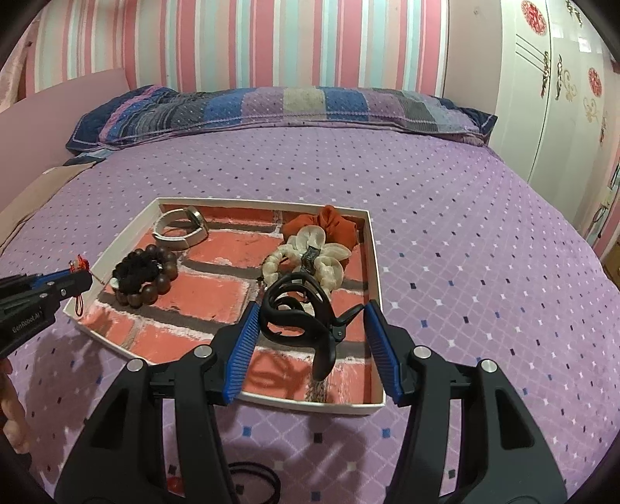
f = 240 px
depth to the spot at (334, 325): 121mm.
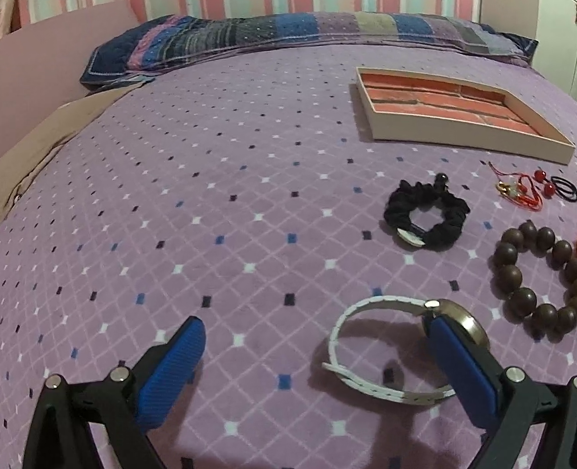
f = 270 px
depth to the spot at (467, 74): 549mm.
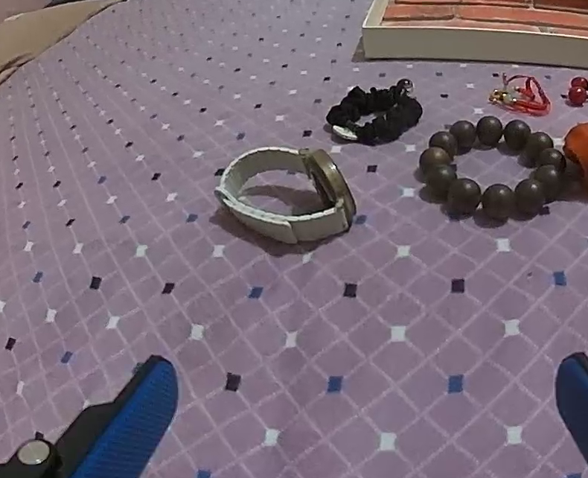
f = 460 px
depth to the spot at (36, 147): 439mm.
